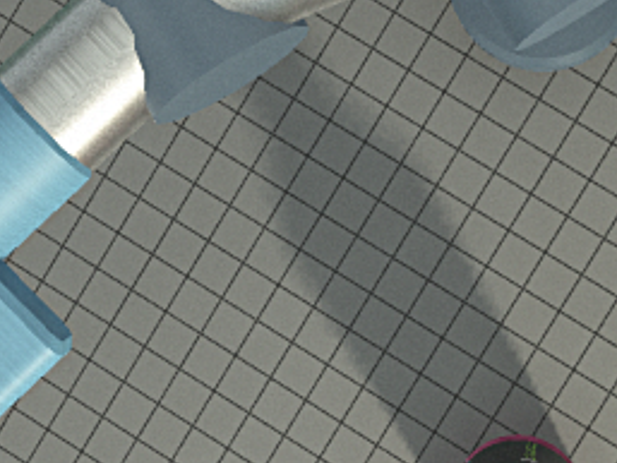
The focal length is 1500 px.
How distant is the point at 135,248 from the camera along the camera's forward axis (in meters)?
0.750

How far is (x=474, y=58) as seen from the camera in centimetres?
72.0

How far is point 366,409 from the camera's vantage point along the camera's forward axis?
2.409 feet

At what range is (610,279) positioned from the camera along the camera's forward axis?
0.712 meters

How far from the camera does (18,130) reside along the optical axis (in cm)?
54.2

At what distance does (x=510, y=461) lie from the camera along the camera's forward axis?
25.73 inches
